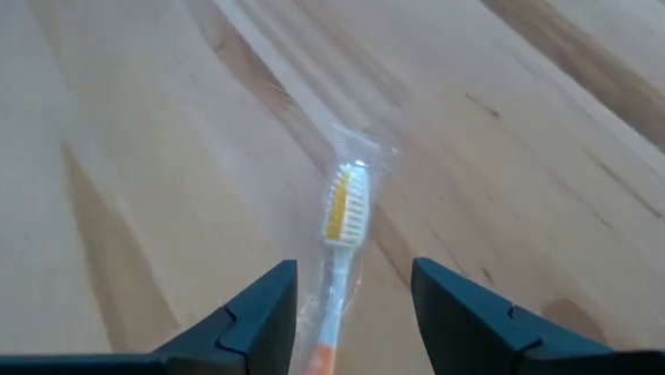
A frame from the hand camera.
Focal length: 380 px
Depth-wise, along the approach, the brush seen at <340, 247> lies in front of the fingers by 1.3 in.
